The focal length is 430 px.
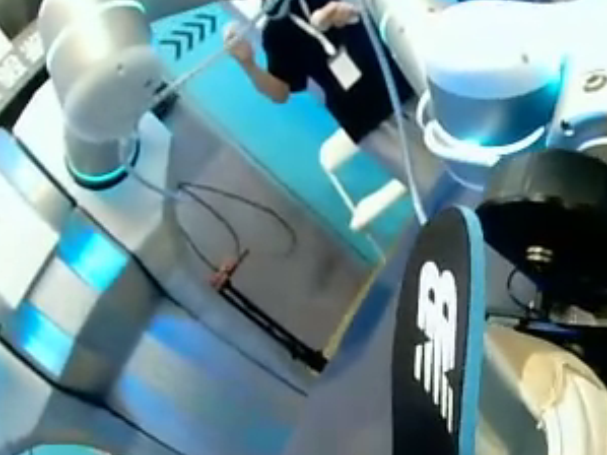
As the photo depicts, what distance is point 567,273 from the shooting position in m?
0.154

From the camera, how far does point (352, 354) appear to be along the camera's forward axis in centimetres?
45.7

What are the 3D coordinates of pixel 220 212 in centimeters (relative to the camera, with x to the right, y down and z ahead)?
(-47.7, -9.7, 240.3)

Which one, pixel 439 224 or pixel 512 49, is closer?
pixel 439 224

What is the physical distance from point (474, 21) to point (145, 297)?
62.4 centimetres

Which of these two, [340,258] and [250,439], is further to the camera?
[340,258]

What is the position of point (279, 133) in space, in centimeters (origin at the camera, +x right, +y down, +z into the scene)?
(-17.1, -56.2, 254.9)

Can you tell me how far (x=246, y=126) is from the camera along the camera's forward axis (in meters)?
2.488

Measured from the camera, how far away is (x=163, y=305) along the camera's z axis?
0.730 metres

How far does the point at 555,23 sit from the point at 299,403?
30.47 inches

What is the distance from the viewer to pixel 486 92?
0.268 meters

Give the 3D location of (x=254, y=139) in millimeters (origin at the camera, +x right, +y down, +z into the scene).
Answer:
(-310, -517, 2500)

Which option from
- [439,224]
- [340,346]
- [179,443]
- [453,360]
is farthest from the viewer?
[179,443]

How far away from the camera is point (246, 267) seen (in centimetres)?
240.2

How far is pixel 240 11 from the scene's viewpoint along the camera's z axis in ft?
8.626

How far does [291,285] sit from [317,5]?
1603 mm

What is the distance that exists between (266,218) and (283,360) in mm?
1659

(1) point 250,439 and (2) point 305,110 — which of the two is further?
(2) point 305,110

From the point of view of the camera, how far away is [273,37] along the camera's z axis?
53.00 inches

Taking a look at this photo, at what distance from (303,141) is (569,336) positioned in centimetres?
249.3

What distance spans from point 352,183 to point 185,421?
1863mm

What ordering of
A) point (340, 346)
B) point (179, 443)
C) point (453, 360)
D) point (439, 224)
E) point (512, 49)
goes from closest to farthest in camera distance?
point (453, 360)
point (439, 224)
point (512, 49)
point (340, 346)
point (179, 443)

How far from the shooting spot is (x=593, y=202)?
0.128 m
